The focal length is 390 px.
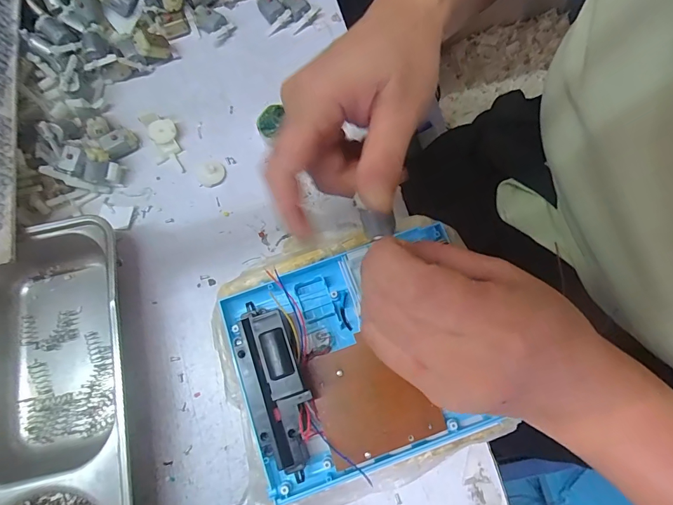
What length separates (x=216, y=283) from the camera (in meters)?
0.313

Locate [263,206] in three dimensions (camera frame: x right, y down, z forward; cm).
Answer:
(-6.1, -3.8, 32.9)

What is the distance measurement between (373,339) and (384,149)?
8.9 centimetres

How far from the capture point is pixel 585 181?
0.766 ft

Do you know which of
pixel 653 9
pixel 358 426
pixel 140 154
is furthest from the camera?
pixel 140 154

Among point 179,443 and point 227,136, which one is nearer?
point 179,443

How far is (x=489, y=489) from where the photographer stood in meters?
0.270

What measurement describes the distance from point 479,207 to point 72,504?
0.379 m

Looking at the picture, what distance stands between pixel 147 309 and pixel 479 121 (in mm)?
376

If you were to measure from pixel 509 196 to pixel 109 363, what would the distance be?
1.168 ft

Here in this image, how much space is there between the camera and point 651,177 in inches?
7.69

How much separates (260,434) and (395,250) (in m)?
0.147

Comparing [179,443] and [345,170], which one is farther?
[179,443]

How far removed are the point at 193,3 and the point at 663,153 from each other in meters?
0.396

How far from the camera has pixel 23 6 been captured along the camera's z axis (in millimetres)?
347

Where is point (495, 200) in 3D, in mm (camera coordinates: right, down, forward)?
(146, -47, 362)

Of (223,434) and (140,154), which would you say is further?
(140,154)

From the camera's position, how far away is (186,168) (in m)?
0.339

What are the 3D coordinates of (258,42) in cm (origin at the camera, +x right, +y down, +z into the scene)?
(-7.4, -20.0, 37.4)

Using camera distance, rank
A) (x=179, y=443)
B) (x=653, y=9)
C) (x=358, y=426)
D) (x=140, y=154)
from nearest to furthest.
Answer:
(x=653, y=9)
(x=358, y=426)
(x=179, y=443)
(x=140, y=154)

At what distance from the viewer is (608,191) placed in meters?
0.217

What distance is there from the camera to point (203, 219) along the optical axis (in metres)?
0.328

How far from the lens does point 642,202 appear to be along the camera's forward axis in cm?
20.1
